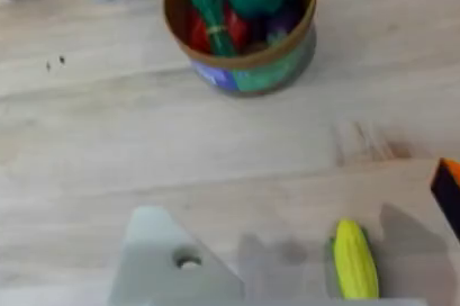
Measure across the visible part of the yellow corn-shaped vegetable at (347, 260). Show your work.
Real size ≈ 3.2 cm
Edges: (334, 264), (372, 255)
Size in pixels = √((372 - 334)² + (264 - 255)²) = 39 px
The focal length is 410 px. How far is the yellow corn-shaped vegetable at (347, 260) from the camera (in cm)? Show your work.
Distance = focal length × real size / size in pixels = 410 × 3.2 / 39 = 33.6 cm
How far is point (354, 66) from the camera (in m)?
0.43
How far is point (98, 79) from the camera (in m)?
0.48
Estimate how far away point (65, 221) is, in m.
0.43
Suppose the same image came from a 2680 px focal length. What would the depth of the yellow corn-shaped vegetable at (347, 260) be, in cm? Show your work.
Distance = focal length × real size / size in pixels = 2680 × 3.2 / 39 = 219.9 cm
